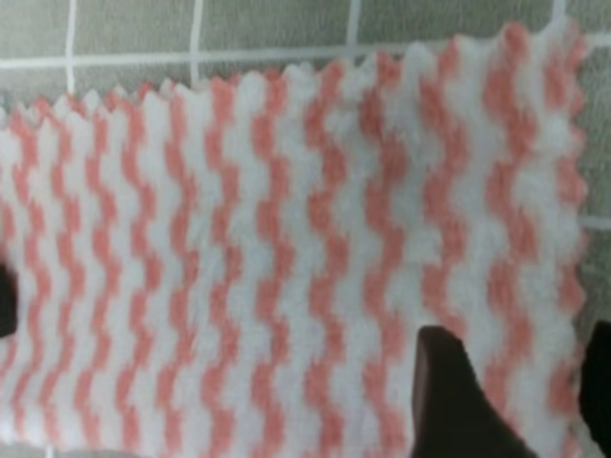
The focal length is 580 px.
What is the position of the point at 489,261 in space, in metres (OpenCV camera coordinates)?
(0.044, 0.004, 0.134)

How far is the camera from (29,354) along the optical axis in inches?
7.60

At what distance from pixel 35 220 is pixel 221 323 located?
0.077 meters

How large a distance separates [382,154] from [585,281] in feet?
0.178

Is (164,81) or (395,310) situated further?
(164,81)

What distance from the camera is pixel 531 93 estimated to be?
130 mm

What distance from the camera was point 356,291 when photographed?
0.482ft

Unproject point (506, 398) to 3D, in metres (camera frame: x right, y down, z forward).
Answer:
(0.048, 0.035, 0.132)

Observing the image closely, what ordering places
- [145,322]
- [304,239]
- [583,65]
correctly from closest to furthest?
[583,65], [304,239], [145,322]

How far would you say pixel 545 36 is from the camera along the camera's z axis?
128 mm

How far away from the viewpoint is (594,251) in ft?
0.413

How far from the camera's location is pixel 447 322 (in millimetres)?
138

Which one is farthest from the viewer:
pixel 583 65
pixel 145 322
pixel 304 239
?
pixel 145 322

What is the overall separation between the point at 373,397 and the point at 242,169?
2.74 inches

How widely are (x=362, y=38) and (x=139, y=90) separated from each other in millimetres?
70

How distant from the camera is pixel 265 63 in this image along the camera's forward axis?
15.9 centimetres

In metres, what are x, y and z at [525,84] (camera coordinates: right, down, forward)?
(0.051, -0.036, 0.130)

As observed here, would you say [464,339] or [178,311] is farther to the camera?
[178,311]

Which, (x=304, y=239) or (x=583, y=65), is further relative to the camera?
(x=304, y=239)

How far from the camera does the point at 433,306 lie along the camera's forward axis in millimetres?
139

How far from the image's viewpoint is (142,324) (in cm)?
17.4

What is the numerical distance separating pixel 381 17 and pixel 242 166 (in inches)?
2.06

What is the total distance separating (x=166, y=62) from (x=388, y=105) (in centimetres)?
7.0
